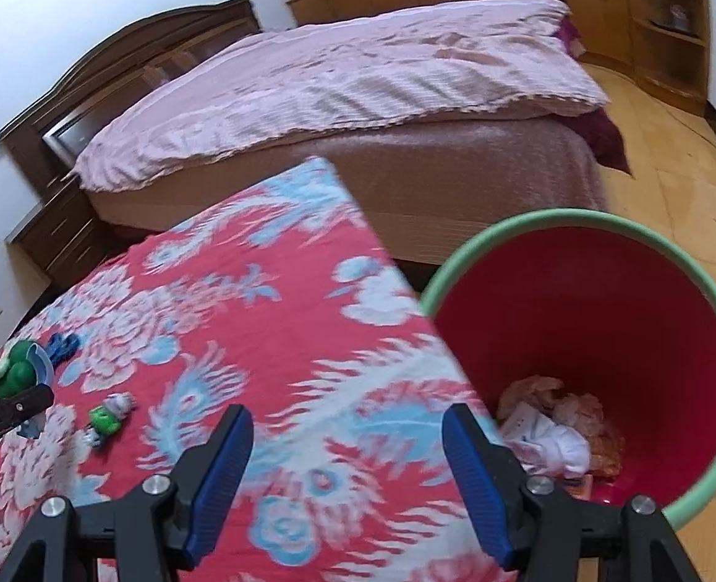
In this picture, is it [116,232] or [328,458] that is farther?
[116,232]

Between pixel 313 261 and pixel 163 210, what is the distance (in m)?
1.149

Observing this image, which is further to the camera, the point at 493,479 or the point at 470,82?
the point at 470,82

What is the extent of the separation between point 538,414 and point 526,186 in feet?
1.316

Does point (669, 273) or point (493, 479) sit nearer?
point (493, 479)

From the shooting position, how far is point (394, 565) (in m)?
0.126

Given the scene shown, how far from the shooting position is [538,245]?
279 mm

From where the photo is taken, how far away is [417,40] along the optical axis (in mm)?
959

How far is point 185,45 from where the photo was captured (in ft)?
6.279

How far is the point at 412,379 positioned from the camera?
0.187 m

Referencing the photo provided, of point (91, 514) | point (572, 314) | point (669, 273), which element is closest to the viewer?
point (91, 514)

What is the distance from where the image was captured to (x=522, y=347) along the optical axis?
35.2cm

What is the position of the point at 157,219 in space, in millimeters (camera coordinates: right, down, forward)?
(-739, -274, 1256)

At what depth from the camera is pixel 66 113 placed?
1420 mm

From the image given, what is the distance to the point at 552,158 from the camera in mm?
547

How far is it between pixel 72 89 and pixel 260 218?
2083mm

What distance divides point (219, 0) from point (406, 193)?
105.04 inches

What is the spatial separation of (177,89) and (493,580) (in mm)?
2100

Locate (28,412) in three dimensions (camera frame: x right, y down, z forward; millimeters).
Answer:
(-219, 77, 171)

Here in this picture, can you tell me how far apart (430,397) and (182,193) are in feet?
3.656

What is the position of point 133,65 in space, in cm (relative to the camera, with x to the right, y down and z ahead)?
(-131.7, -138.4, 168.5)

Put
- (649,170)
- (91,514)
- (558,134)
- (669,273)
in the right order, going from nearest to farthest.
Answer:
1. (91,514)
2. (669,273)
3. (558,134)
4. (649,170)

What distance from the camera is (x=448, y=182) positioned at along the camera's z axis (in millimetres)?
648
